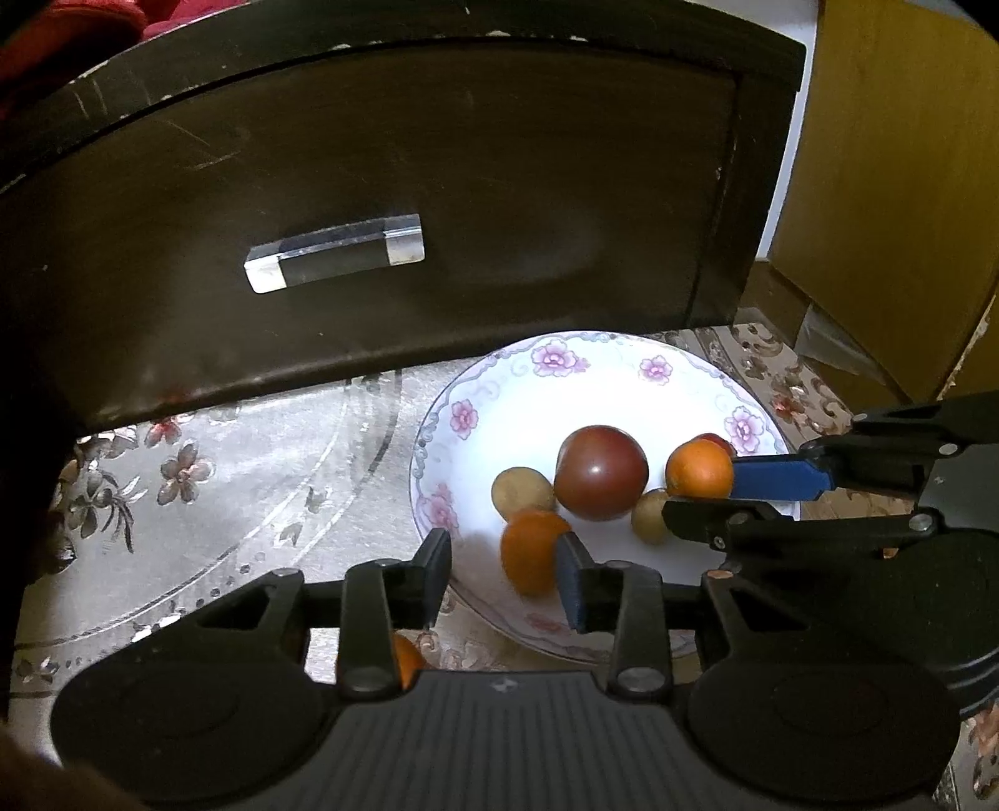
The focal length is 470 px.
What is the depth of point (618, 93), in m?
0.183
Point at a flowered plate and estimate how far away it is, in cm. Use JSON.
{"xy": [507, 412], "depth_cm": 24.8}
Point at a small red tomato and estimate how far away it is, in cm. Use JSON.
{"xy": [601, 468], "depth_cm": 18.8}
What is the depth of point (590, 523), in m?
0.208
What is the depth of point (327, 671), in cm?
16.9
